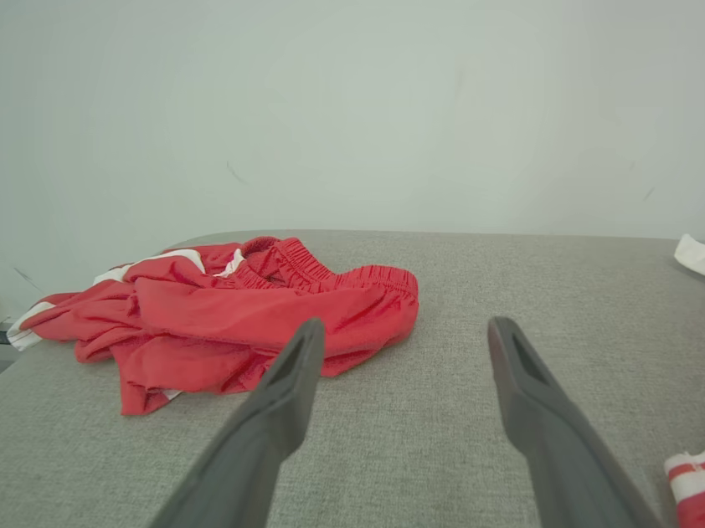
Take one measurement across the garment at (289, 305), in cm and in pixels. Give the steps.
Actual size ≈ 23.4 cm
Endpoints: (74, 348), (416, 280)
Apparent size = √((416 - 74)² + (348 - 280)²) = 349 px
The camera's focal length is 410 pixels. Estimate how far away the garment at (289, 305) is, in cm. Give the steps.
Distance = focal length × actual size / apparent size = 410 × 23.4 / 349 = 27.5 cm
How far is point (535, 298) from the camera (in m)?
0.305
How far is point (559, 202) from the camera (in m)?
0.576
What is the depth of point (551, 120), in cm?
52.2
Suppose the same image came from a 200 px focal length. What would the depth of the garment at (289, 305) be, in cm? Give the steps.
Distance = focal length × actual size / apparent size = 200 × 23.4 / 349 = 13.4 cm
